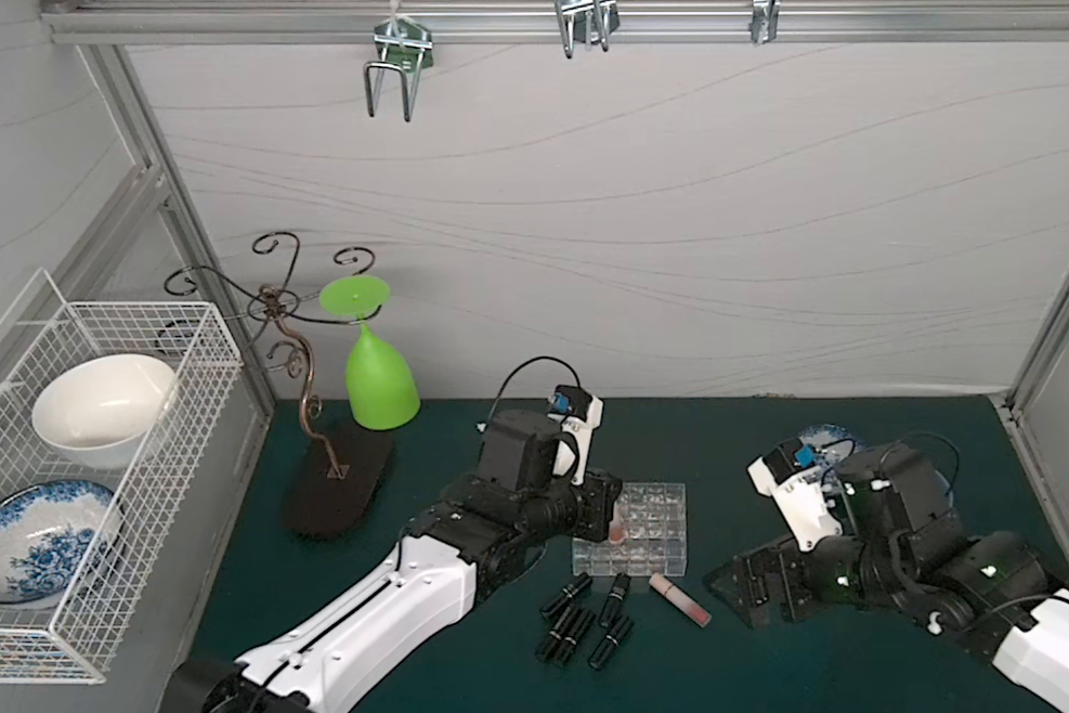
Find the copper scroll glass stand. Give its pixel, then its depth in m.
(335, 489), 1.114 m
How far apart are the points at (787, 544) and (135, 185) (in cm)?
84.2
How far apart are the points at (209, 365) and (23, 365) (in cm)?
15.1
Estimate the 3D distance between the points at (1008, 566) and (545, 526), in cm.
37.7
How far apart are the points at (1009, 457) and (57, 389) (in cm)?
119.2
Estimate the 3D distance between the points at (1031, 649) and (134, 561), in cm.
66.8
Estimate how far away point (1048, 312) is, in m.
1.160
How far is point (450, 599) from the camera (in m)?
0.585
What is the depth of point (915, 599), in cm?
55.1
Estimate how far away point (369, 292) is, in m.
0.883
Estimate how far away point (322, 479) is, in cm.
111.5
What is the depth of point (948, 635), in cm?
53.5
